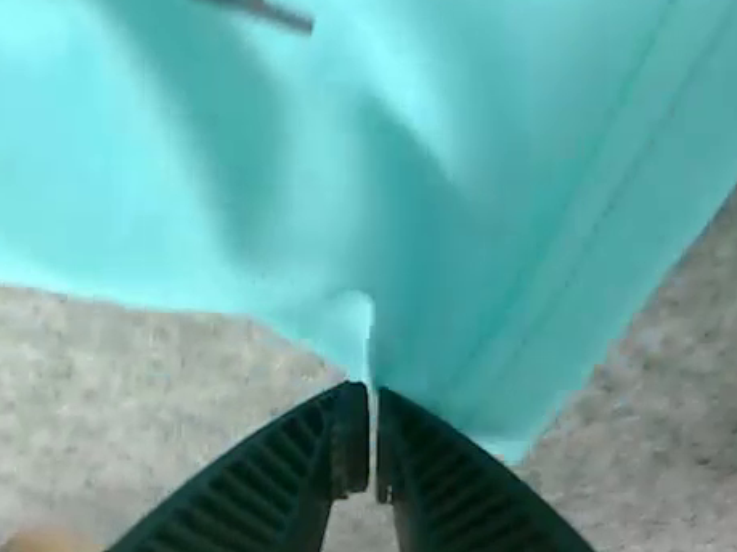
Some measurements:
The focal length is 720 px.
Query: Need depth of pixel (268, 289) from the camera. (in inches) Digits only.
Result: 5.6
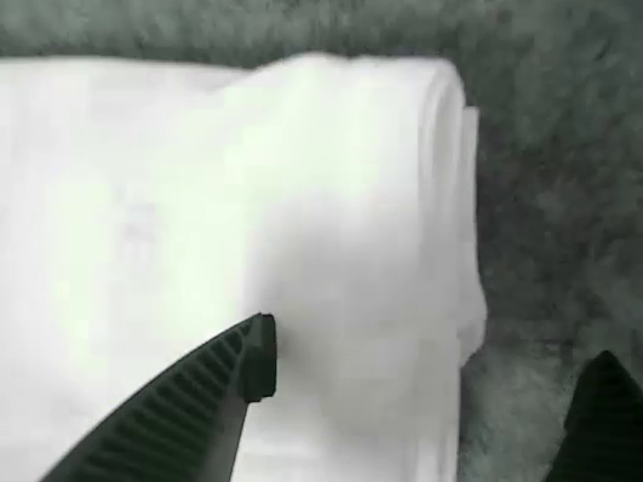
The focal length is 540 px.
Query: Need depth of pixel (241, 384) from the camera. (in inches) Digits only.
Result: 4.4
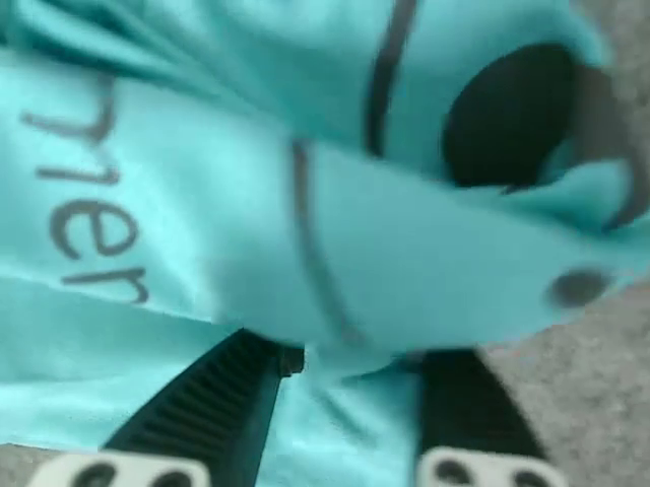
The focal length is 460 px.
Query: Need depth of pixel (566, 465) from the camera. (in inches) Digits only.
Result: 6.7
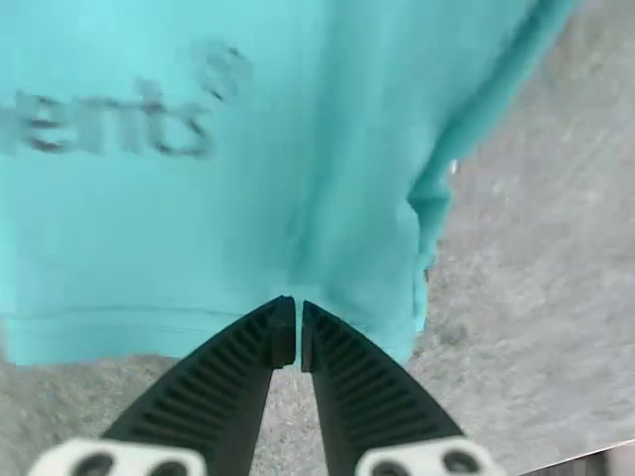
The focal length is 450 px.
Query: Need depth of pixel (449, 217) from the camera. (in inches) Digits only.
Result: 7.7
